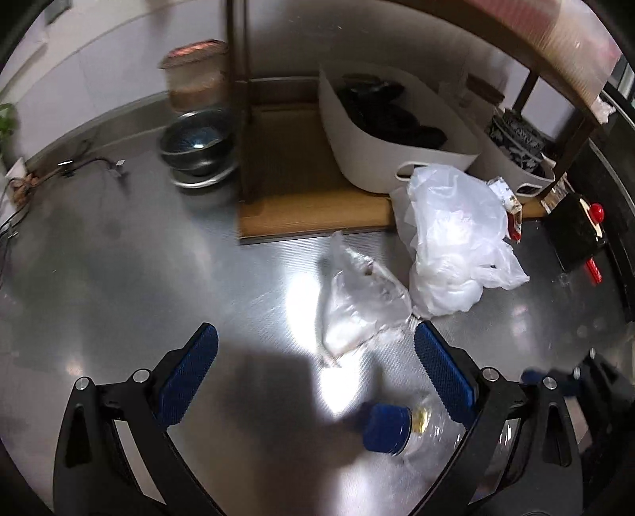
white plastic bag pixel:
(453, 238)
